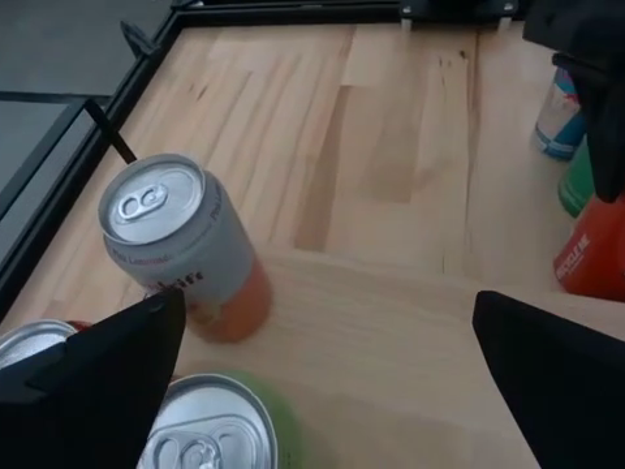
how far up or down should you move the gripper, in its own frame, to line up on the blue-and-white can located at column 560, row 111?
up 37 mm
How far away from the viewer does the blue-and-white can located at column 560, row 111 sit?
331 mm
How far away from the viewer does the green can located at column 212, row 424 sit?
135 mm
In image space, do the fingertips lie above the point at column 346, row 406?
yes
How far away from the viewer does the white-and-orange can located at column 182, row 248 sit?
192 mm
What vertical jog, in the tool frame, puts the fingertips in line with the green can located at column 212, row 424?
down 47 mm
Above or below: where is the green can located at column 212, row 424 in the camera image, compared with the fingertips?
below
